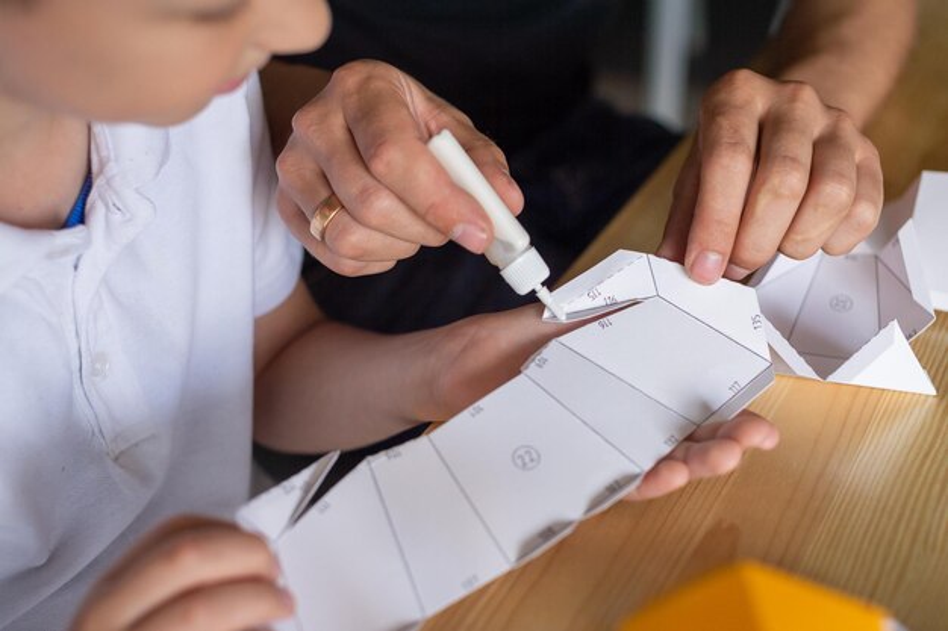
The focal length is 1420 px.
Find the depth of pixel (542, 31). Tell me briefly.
Somewhere near 85.3 cm.
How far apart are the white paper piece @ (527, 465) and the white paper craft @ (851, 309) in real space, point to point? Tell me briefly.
Roughly 16.7 cm.
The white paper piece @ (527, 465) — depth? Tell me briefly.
52.2 cm or so.
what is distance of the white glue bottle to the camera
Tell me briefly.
The white glue bottle sits about 54.9 cm away.
